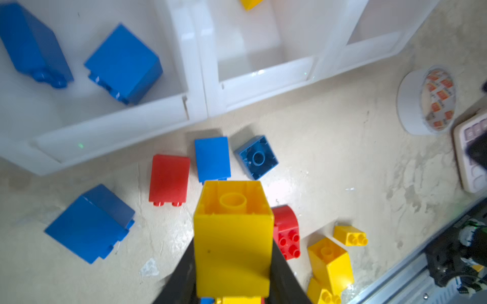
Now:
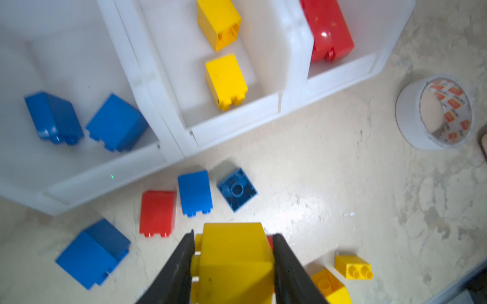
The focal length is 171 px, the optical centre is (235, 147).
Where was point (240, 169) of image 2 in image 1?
[262, 137]
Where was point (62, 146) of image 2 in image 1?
[46, 88]
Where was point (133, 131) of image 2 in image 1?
[146, 80]
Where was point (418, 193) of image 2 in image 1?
[403, 172]
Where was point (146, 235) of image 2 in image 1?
[155, 204]
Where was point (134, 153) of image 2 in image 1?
[153, 103]
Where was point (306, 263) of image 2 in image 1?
[310, 233]
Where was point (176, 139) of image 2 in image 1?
[207, 92]
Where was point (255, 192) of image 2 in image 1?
[276, 162]
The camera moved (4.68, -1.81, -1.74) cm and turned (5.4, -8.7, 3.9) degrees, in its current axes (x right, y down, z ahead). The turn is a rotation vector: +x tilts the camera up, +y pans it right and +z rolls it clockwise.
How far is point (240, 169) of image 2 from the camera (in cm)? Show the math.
Match in image 1: (262, 137)
Lens distortion: small
Corrected for the turn = (262, 137) rotated by (-5.4, 8.7, -3.9) degrees = (289, 150)
Parallax in x = 289 - 240 = 49 px
Pixels from centre = 289 - 235 = 54 px
Depth = (focal length * move right - pixels from centre * move ahead) / parallax = (171 * 4.68 - 54 * (-1.74)) / 49 = (800.28 - (-93.96)) / 49 = 894.24 / 49 = 18.2 cm
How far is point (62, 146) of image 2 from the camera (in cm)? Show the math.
Match in image 1: (46, 88)
Lens distortion: small
Corrected for the turn = (46, 88) rotated by (-5.4, 8.7, -3.9) degrees = (97, 122)
Parallax in x = 97 - 62 = 35 px
Pixels from centre = 97 - 235 = -138 px
Depth = (focal length * move right - pixels from centre * move ahead) / parallax = (171 * 4.68 - (-138) * (-1.74)) / 35 = (800.28 - 240.12) / 35 = 560.16 / 35 = 16.0 cm
